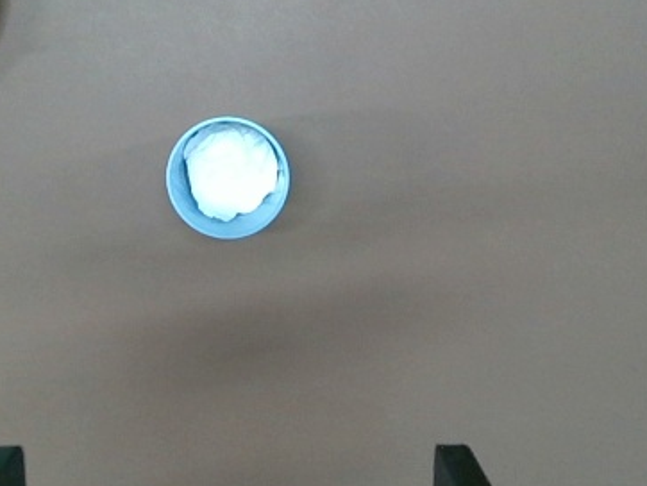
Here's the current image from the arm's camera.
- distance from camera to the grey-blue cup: 20 inches
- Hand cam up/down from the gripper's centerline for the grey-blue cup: up
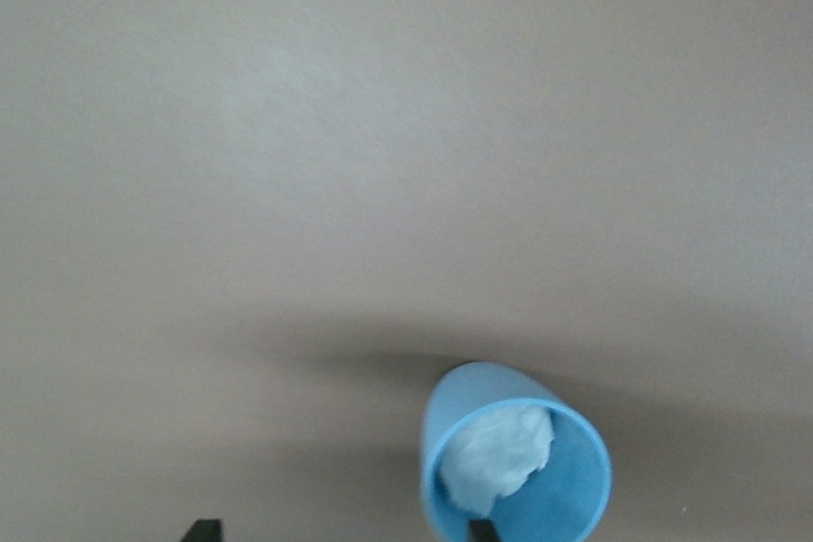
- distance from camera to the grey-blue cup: 10 inches
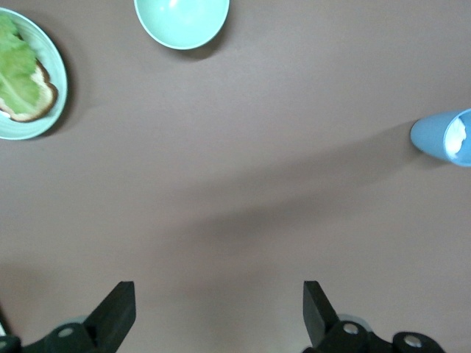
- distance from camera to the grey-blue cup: 17 inches
